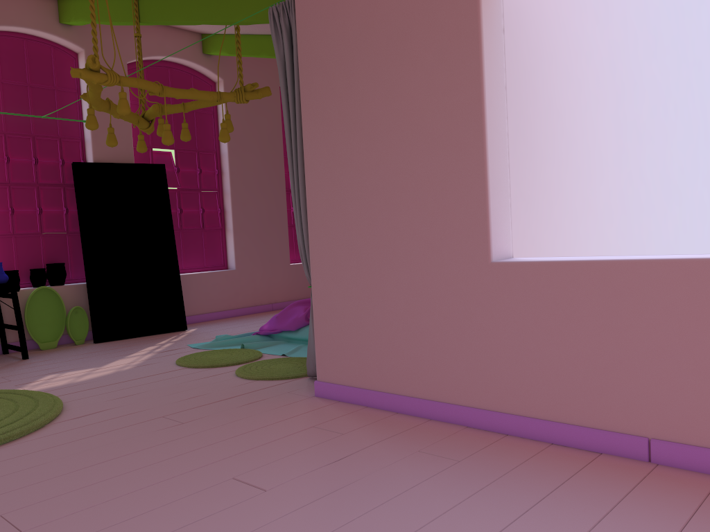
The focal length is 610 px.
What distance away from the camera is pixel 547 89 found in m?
3.94

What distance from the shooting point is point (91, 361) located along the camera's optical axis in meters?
6.11

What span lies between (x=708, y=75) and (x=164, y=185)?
6.68 metres

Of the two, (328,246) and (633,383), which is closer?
(633,383)

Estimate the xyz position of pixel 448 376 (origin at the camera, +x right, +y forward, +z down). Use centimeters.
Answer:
(54, 353, 59)

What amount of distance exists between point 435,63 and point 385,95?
385 mm

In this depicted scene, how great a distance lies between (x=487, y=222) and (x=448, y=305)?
1.72 feet

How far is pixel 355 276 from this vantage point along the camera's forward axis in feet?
13.0

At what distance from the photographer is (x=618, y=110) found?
4.87 m

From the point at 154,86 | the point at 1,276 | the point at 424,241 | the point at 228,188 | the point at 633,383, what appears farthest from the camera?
the point at 228,188

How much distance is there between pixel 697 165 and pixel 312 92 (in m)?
4.66

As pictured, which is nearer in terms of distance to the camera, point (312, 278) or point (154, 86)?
point (312, 278)

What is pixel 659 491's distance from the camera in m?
2.50

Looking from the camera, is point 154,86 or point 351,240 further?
point 154,86

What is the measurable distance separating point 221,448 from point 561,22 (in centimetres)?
344

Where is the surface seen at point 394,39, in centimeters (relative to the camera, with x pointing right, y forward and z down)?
(23, 360, -137)

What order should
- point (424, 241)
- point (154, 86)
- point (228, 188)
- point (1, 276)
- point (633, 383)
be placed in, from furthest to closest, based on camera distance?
point (228, 188) > point (1, 276) > point (154, 86) > point (424, 241) > point (633, 383)

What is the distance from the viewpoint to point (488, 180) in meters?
3.27

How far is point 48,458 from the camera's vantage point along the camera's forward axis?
3296 millimetres

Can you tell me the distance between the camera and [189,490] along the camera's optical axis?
2.77 meters

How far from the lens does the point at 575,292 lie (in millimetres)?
2984

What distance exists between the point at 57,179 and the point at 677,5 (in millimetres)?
7151

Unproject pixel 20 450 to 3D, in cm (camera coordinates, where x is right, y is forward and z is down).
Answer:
(-188, 346, 100)
